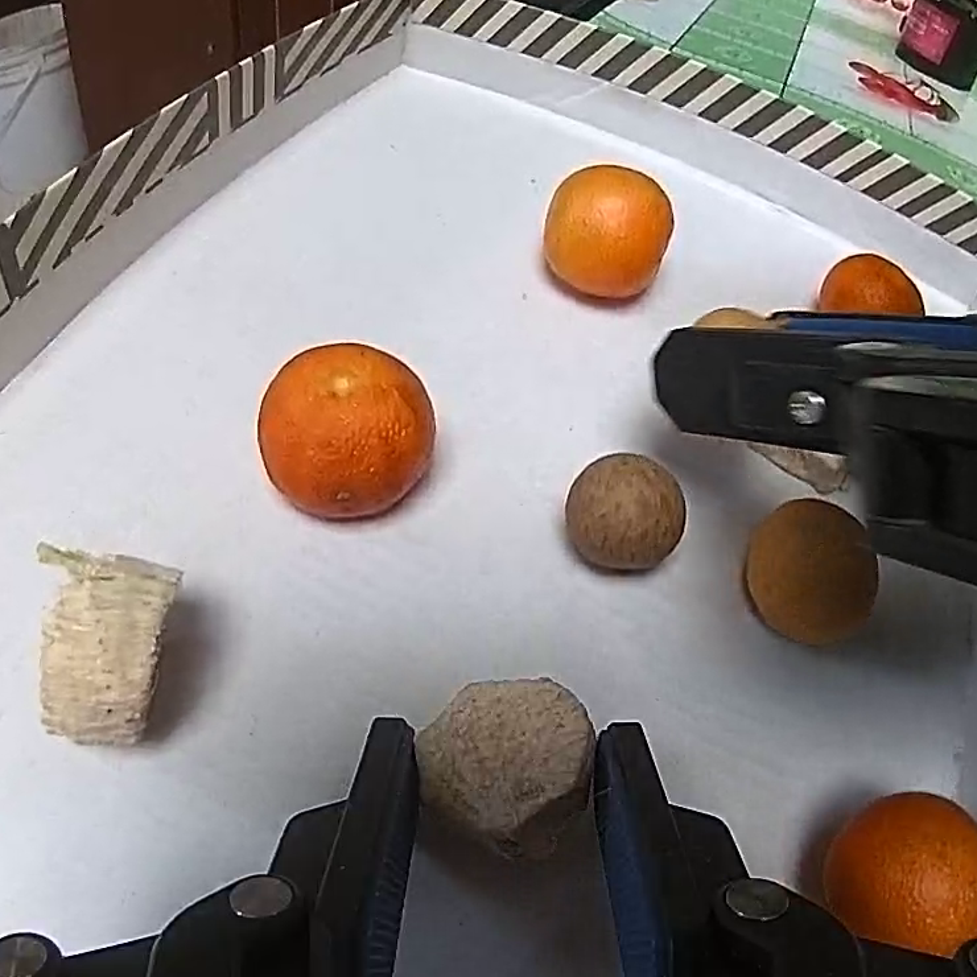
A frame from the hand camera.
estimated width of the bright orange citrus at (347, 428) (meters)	0.031
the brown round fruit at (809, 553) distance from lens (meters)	0.142
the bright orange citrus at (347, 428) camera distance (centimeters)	13.4
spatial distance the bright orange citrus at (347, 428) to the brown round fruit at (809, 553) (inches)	3.4
